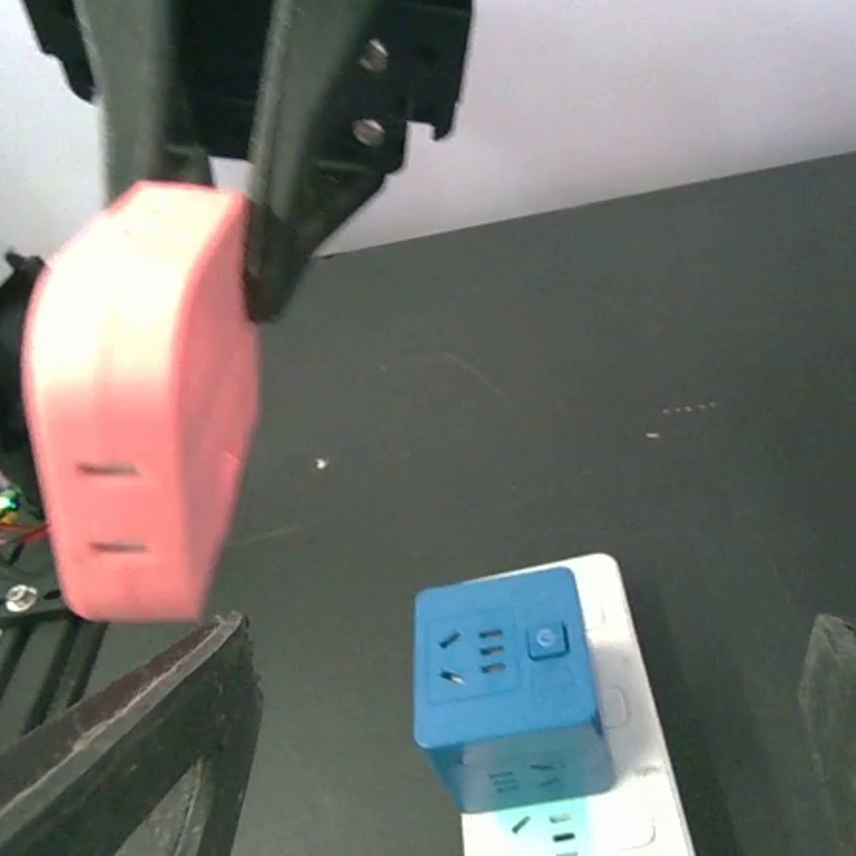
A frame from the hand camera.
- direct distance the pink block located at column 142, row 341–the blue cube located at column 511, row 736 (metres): 0.19
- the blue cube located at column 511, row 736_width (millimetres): 58
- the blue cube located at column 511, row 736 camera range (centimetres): 23
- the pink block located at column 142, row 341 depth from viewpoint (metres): 0.09
